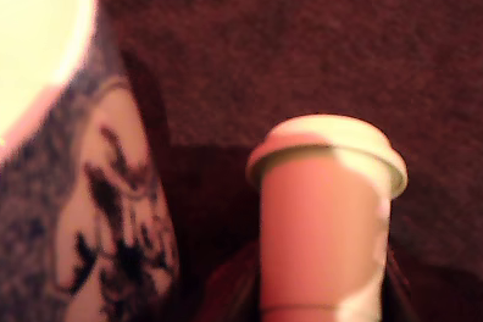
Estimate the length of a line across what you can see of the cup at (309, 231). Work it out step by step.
True size ~ 2.6 cm
Opposite edges: (261, 231), (388, 231)
Apparent size = 388 - 261 = 127 px
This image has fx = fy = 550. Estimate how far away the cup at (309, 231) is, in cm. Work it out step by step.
Distance from the camera = focal length * true size / apparent size = 550 * 2.6 / 127 = 11.3 cm
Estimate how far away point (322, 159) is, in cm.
10.8
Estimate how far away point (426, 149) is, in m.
0.146
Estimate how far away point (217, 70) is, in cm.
17.3
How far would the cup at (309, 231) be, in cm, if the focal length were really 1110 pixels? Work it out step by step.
Distance from the camera = focal length * true size / apparent size = 1110 * 2.6 / 127 = 22.7 cm
